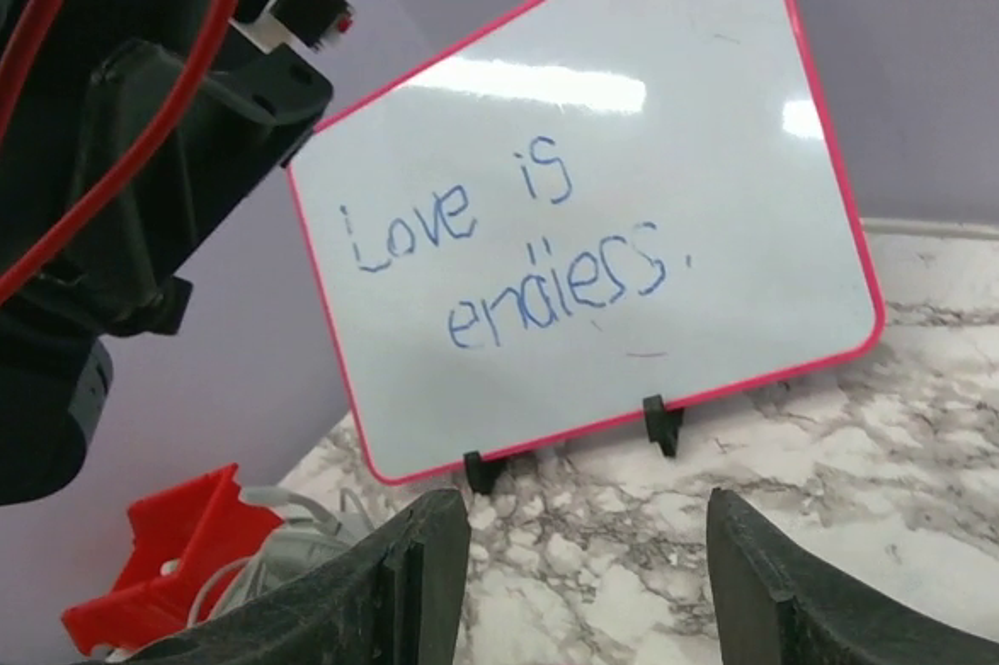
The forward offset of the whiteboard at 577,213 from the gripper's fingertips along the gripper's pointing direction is 35.4 cm.
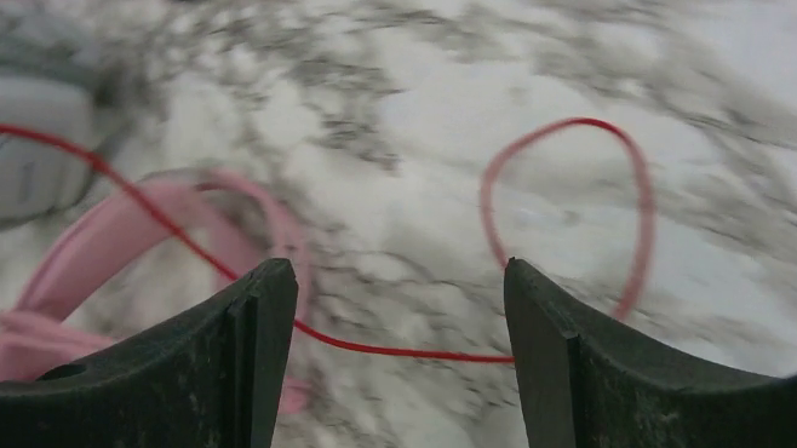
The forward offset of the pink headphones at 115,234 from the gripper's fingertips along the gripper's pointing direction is 11.4 cm.
